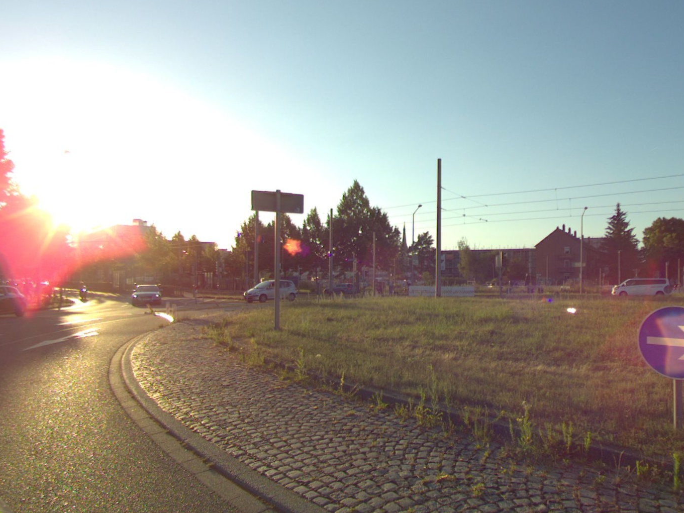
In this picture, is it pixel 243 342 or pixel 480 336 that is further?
pixel 243 342

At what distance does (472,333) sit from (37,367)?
7557 mm

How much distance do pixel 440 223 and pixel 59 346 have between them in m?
22.4

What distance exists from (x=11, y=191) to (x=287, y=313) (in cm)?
2413

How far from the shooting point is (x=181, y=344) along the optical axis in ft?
35.4

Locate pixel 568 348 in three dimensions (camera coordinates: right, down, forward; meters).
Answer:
(3.61, 1.42, 7.57)

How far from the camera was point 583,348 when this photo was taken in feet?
24.9

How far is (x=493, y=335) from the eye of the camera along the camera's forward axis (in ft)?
30.5

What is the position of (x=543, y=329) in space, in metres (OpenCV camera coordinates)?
(4.03, 1.42, 9.57)

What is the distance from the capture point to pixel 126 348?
36.0 ft

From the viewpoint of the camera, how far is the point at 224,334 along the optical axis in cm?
1206

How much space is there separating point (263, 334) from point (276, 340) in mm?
1221

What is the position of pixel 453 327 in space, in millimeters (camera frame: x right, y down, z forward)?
(2516, 1541, 10922)

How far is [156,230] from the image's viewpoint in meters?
63.7

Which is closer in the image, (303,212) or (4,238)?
(303,212)

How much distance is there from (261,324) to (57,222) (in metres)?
53.2

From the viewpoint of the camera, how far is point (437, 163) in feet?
99.5

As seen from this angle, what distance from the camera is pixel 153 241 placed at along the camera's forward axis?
6279cm

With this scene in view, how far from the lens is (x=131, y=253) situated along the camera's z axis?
234ft

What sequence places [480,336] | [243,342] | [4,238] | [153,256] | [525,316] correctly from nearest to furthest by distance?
[480,336] → [243,342] → [525,316] → [4,238] → [153,256]

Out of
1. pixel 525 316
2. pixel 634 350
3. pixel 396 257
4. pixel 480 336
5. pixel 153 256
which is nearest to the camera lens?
pixel 634 350

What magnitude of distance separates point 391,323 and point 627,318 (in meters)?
5.98

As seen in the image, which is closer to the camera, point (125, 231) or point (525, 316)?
point (525, 316)
